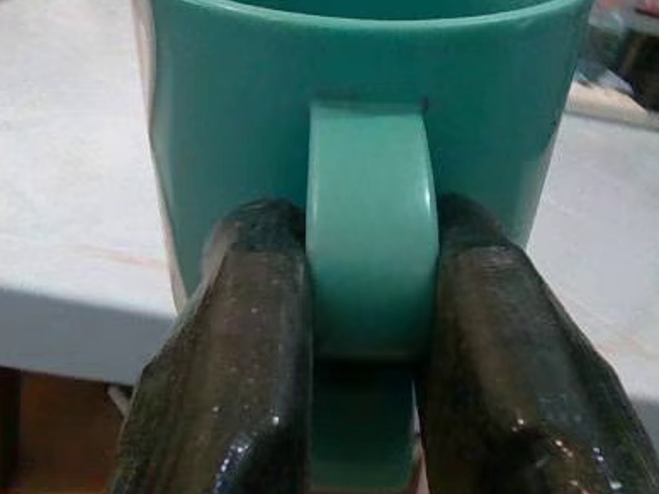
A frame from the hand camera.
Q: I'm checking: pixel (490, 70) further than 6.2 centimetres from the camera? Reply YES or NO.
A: YES
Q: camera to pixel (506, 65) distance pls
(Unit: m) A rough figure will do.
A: Depth: 0.09 metres.
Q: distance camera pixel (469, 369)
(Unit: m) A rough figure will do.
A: Somewhere near 0.06 metres.
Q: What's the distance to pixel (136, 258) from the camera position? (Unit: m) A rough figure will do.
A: The depth is 0.29 metres.
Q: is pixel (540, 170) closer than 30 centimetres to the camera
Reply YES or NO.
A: YES
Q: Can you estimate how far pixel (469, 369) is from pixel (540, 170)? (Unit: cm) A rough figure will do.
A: That's roughly 7 centimetres.
